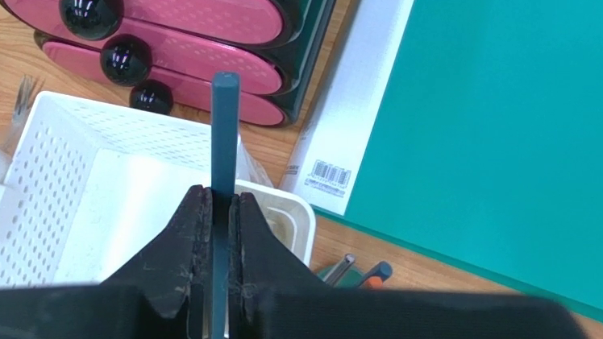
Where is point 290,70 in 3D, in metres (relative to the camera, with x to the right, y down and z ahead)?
(-0.007, -0.054, 0.284)

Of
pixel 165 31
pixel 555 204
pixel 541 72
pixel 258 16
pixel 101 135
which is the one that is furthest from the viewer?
pixel 541 72

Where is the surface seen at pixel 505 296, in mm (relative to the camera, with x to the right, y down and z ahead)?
(13, 8, 37)

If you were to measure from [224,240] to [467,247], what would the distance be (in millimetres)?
255

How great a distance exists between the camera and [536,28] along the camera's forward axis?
15.18 inches

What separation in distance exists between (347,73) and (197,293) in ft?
1.026

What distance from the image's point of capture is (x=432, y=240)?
34.9cm

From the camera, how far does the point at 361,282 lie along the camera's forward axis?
342 mm

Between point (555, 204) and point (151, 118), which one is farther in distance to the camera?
point (555, 204)

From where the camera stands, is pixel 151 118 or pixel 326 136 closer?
pixel 151 118

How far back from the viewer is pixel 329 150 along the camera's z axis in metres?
0.360

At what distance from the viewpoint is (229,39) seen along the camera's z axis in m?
0.257

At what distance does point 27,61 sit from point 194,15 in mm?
226

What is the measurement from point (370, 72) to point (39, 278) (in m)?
0.264

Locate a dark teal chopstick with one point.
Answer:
[222, 132]

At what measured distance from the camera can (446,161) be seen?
0.361m

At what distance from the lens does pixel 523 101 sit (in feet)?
1.219

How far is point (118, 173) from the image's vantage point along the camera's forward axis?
14.26 inches
